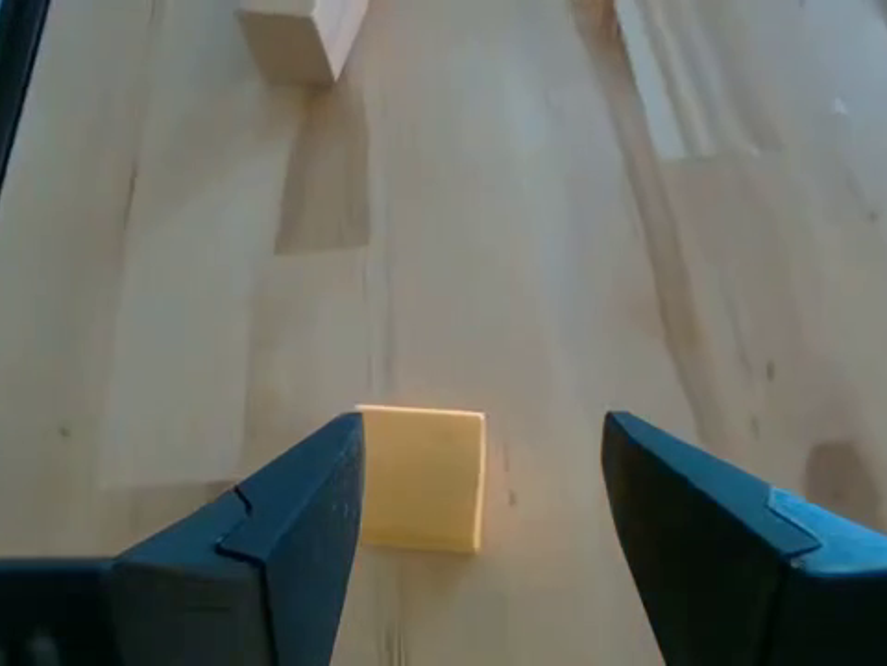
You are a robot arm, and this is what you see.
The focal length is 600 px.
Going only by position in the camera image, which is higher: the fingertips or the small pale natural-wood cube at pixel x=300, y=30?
the small pale natural-wood cube at pixel x=300, y=30

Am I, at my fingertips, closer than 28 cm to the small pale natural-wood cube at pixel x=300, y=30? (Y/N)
Y

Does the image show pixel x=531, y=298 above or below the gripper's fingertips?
above

